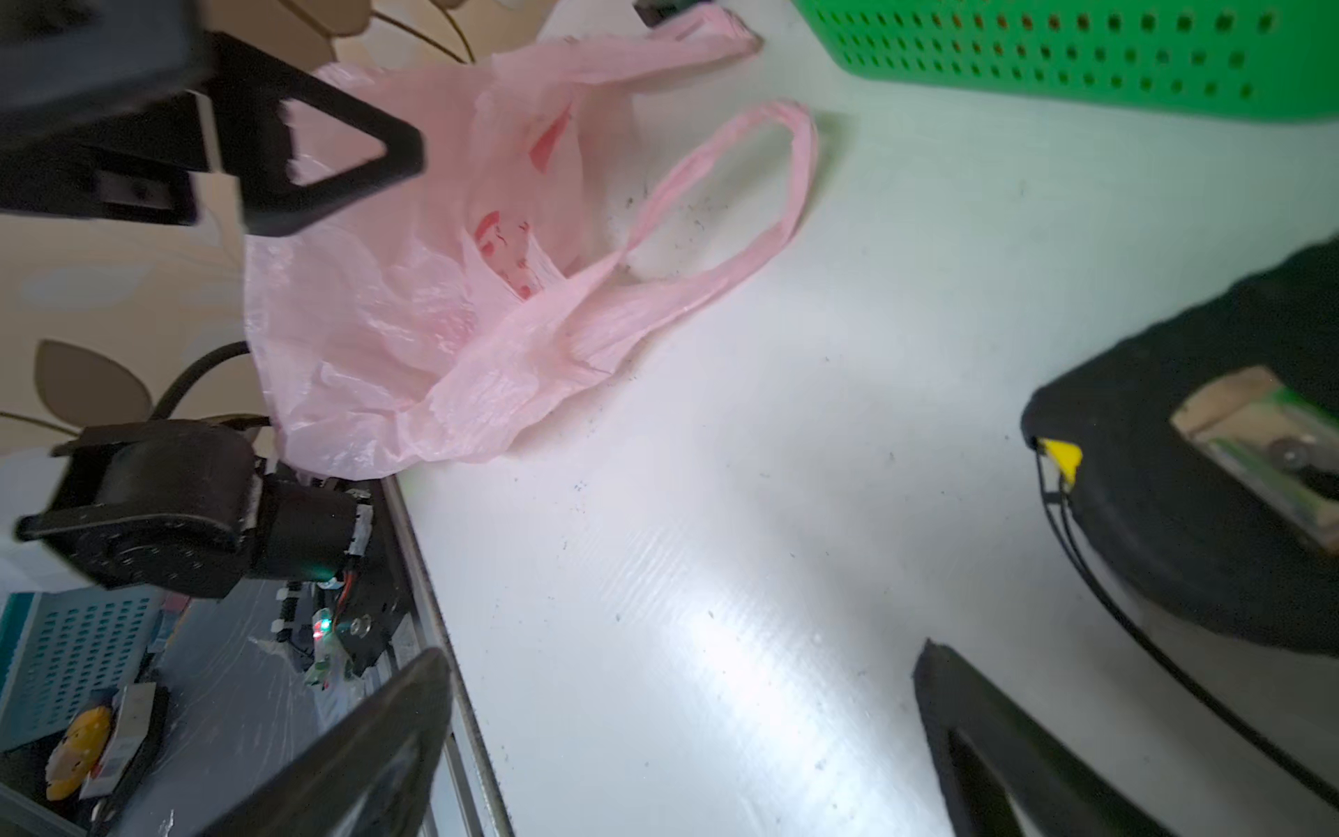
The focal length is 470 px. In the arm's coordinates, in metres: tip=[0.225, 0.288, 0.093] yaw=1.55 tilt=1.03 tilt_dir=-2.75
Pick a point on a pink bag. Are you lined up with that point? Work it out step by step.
Pink bag: pixel (425, 329)
Spot straight below the gripper: (822, 659)
Error right in the image ≈ -0.227 m
Error up in the image ≈ 0.180 m
Image right, in the arm's axes = (cos(yaw), sin(yaw)) = (cos(1.55), sin(1.55)) = (0.021, 1.000)
Image up, in the arm's axes = (-sin(yaw), cos(yaw)) = (-1.000, 0.021)
Move = error right * image right + error up * image up = -0.227 * (0.021, 1.000) + 0.180 * (-1.000, 0.021) = (-0.185, -0.223) m
Goal = tip + move = (0.225, 0.288) + (-0.185, -0.223) = (0.040, 0.065) m
Distance to move = sqrt((-0.185)^2 + (-0.223)^2) = 0.290 m
Lined up (within 0.02 m)? 0.290 >= 0.02, so no
